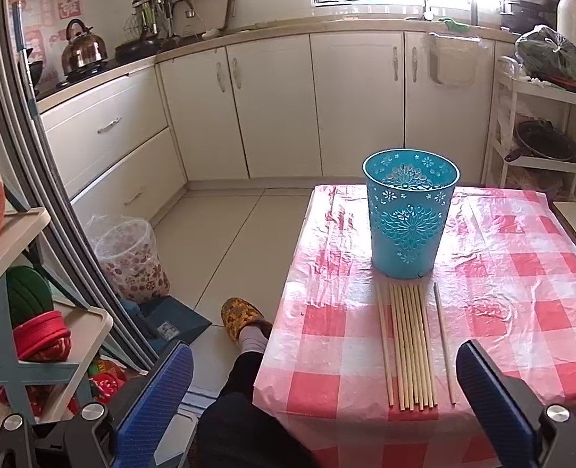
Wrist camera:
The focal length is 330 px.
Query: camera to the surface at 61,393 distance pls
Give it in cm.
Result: 27.5 cm from the camera.
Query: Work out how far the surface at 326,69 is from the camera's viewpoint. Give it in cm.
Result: I'd say 121.0 cm.
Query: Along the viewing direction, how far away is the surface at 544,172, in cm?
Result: It's 99.1 cm away.
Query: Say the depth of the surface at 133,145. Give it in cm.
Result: 129.7 cm from the camera.
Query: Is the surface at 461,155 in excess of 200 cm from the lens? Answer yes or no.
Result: no
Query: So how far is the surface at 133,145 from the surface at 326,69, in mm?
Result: 879 mm or so.
